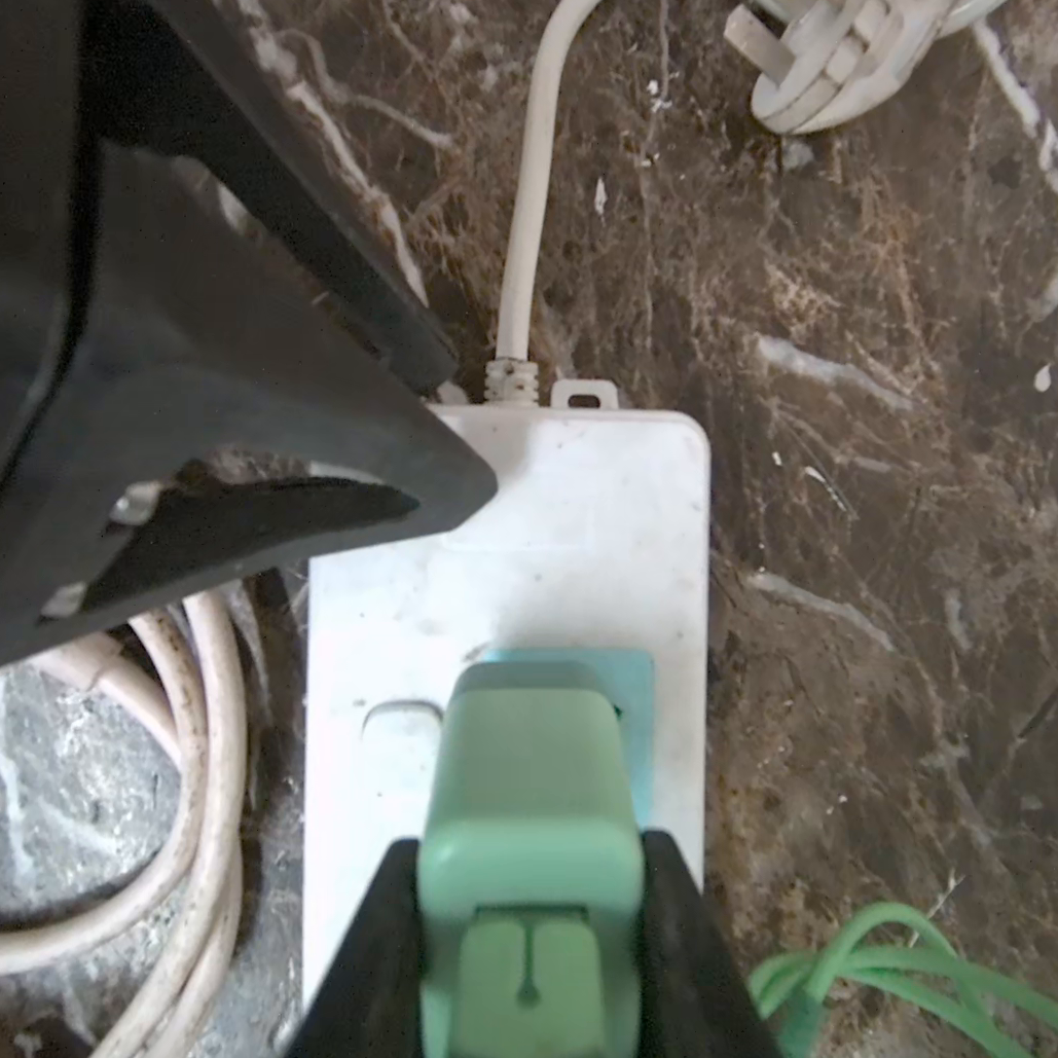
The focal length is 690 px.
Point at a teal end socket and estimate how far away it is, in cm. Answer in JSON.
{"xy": [529, 863], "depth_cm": 7.7}
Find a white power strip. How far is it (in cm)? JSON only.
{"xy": [577, 563], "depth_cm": 13.3}
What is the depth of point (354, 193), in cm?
15.9
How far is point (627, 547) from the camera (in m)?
0.134
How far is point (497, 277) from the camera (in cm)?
16.2
